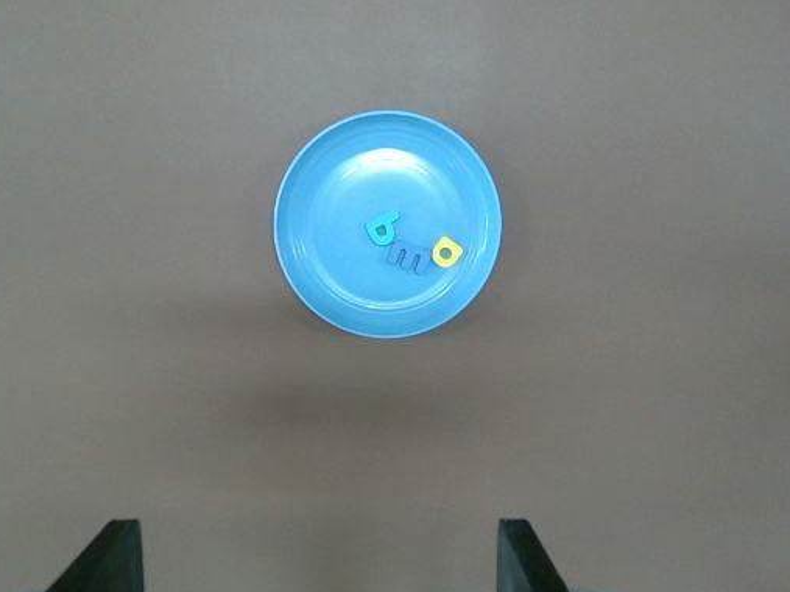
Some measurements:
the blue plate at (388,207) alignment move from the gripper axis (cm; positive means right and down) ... [3.5, -11.5]
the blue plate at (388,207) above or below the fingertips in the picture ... above
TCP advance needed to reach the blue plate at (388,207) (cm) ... 38.5
